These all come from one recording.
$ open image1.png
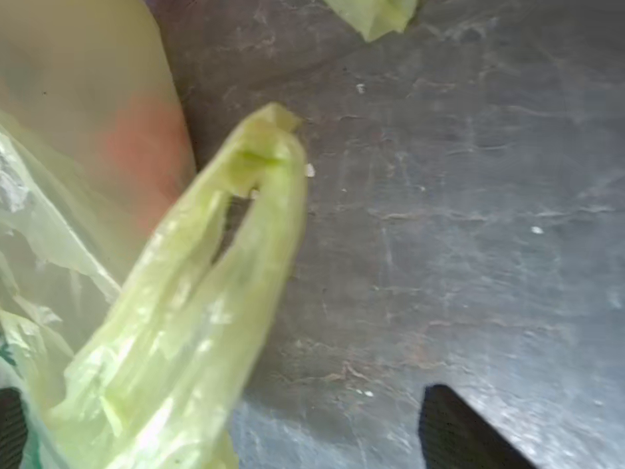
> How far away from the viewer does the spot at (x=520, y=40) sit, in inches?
9 in
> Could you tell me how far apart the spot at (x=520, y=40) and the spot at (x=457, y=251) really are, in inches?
4 in
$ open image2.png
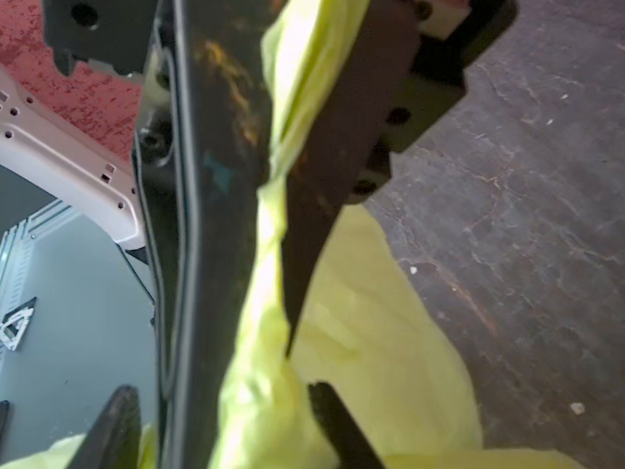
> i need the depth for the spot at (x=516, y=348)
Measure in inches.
16 in
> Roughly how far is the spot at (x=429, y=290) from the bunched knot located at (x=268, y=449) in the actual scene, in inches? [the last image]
15 in
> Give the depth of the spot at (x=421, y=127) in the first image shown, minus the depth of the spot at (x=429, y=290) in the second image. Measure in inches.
-7 in
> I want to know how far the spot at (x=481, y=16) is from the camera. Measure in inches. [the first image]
9 in
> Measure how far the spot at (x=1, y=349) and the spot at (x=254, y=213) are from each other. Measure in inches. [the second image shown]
32 in
